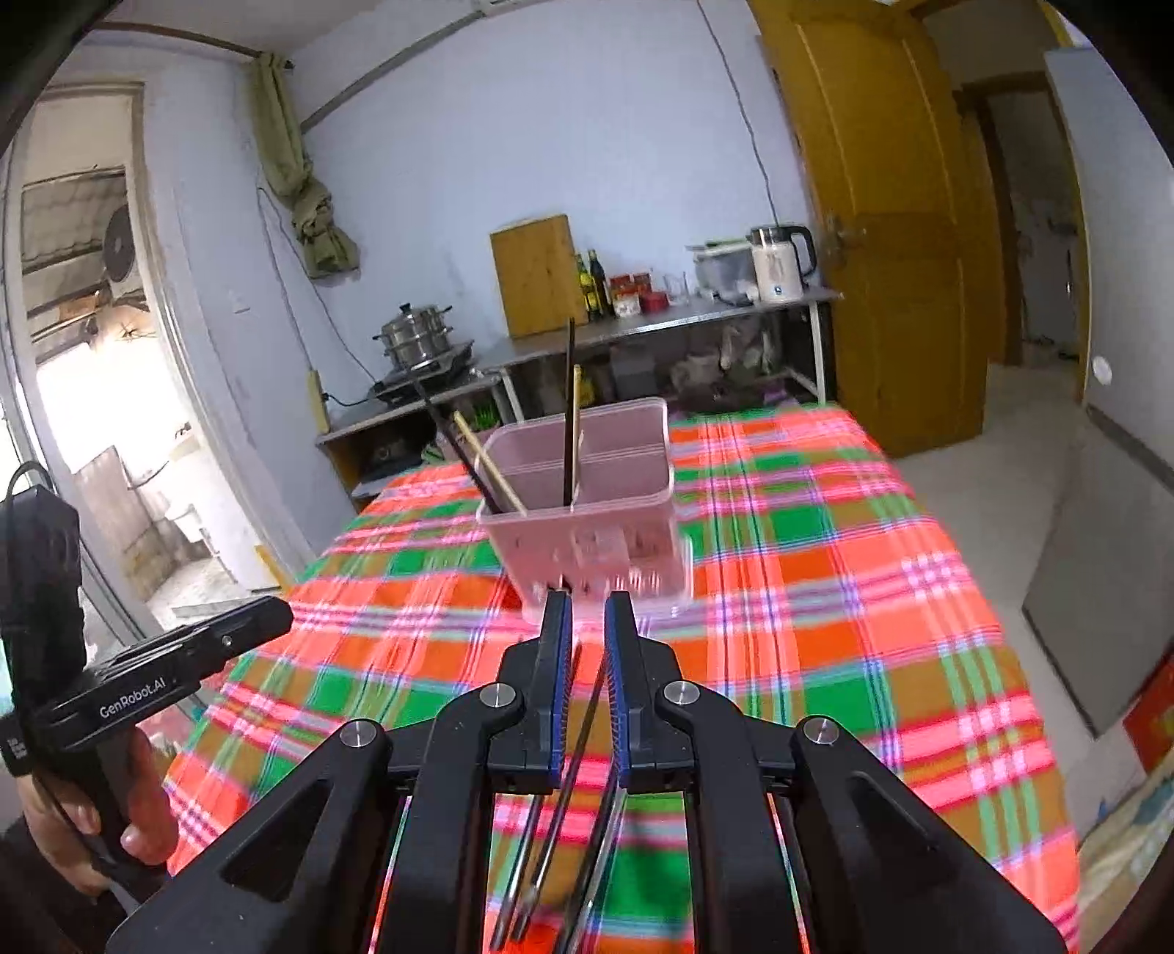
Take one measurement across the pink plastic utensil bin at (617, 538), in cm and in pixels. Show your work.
True size ≈ 14.0 cm
Opposite edges: (482, 526), (673, 496)
Apparent size = √((673 - 482)² + (526 - 496)²) = 193 px
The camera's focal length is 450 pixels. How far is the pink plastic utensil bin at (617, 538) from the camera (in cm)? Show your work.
Depth = focal length × true size / apparent size = 450 × 14.0 / 193 = 32.6 cm
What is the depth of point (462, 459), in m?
0.342
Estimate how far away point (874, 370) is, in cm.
137.7
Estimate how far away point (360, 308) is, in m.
1.675
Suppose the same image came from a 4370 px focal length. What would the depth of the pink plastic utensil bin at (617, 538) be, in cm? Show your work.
Depth = focal length × true size / apparent size = 4370 × 14.0 / 193 = 317.0 cm
